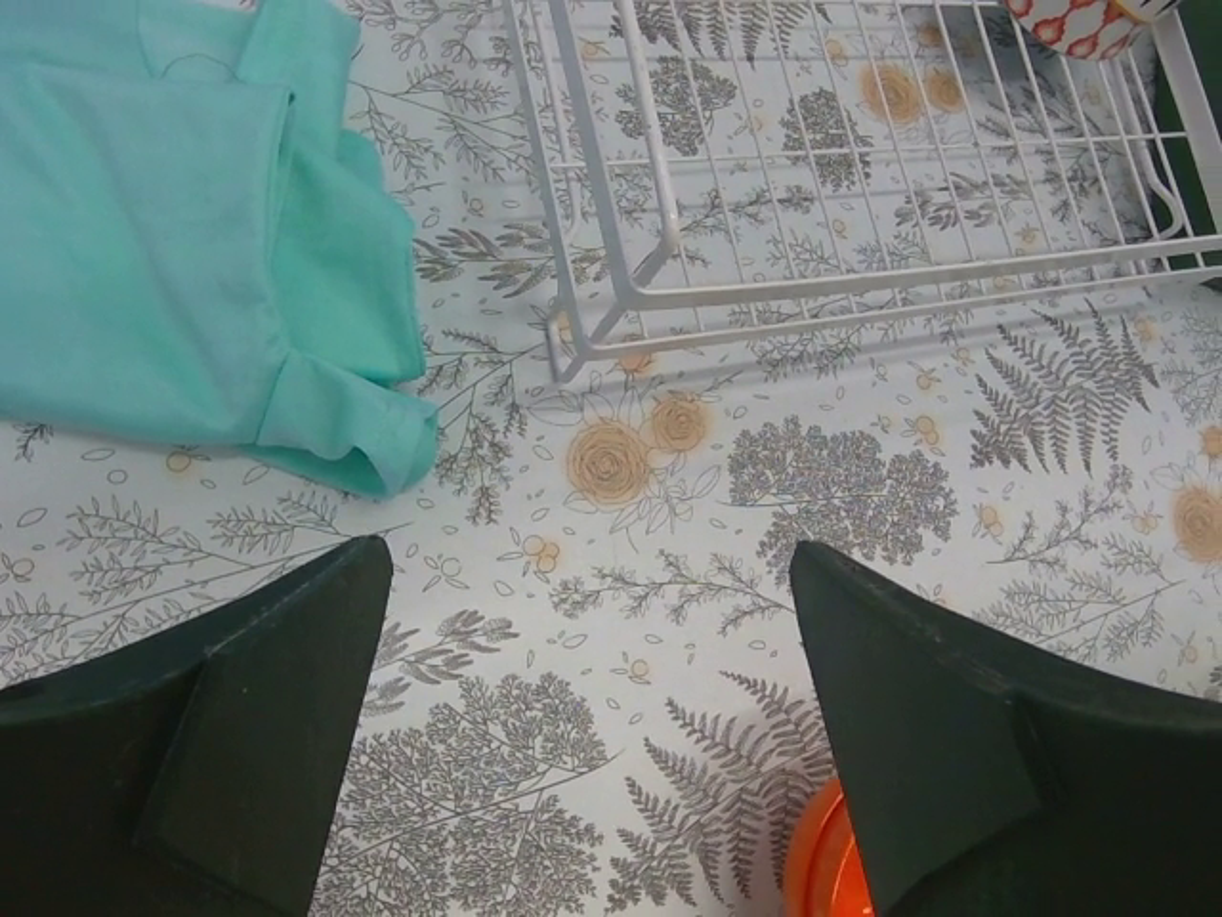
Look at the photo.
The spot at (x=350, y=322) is 3.5 cm above the tabletop.
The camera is 32.6 cm above the tabletop.
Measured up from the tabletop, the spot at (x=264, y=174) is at 6.2 cm.
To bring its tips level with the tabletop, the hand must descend 18.1 cm.
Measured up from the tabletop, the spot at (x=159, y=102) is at 4.6 cm.
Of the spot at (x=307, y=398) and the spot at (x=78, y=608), the spot at (x=307, y=398) is higher.
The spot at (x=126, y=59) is 2.0 cm above the tabletop.
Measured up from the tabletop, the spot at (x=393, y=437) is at 4.8 cm.
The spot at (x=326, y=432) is 3.7 cm above the tabletop.
